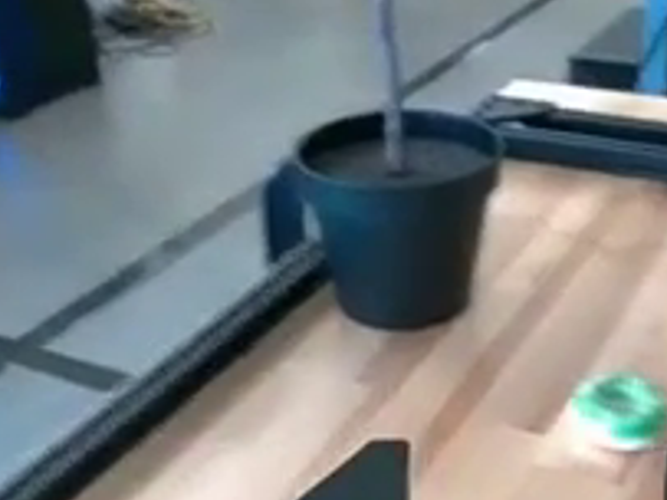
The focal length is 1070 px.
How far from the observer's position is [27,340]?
2.440 m

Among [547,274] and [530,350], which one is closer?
[530,350]

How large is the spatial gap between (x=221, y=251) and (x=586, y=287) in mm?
2155

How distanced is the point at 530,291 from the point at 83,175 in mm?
2785

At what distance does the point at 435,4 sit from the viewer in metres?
4.346

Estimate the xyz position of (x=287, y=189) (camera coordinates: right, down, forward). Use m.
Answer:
(-0.030, -0.041, 0.750)

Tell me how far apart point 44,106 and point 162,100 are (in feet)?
1.409

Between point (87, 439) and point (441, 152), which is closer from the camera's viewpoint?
point (87, 439)

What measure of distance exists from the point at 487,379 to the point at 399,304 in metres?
0.074

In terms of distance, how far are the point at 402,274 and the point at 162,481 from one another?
0.586ft

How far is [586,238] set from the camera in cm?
72.9

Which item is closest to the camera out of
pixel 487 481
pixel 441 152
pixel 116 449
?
pixel 487 481

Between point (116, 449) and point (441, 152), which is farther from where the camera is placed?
point (441, 152)

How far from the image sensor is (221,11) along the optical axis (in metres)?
4.937

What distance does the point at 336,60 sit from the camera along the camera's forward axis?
13.665 ft

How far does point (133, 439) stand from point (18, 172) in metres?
2.960

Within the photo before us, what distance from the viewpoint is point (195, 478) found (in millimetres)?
530

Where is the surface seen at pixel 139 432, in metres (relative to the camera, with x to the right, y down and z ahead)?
(-0.098, 0.095, 0.561)

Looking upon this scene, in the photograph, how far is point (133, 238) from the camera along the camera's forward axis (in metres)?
2.885

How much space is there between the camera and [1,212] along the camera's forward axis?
3.119 meters

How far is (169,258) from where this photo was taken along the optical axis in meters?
2.764

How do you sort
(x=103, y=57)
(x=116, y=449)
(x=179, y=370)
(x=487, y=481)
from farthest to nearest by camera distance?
(x=103, y=57) > (x=179, y=370) > (x=116, y=449) > (x=487, y=481)

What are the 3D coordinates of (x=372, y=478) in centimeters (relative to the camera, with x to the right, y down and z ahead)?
(0.4, 2.0, 9.4)
